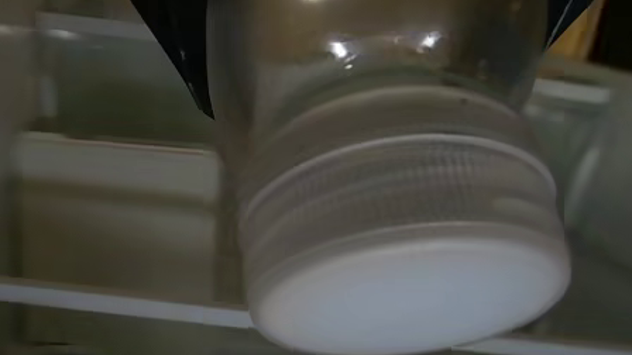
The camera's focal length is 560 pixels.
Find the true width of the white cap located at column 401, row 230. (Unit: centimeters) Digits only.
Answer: 3.8
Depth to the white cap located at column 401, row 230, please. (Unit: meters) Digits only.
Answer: 0.057
